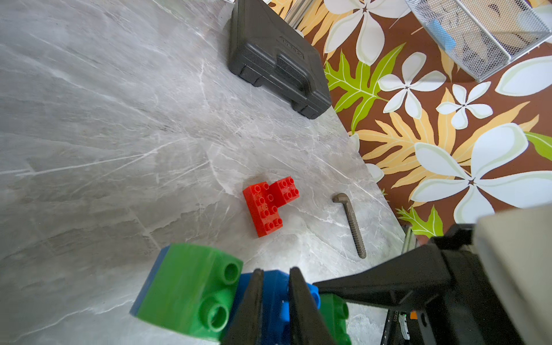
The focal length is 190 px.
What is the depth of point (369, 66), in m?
0.559
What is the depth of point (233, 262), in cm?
9.6
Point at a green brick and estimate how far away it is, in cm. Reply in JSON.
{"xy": [188, 300], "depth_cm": 8.3}
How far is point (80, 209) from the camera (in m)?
0.161
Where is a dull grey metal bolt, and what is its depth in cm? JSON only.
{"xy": [340, 198], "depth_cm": 40.1}
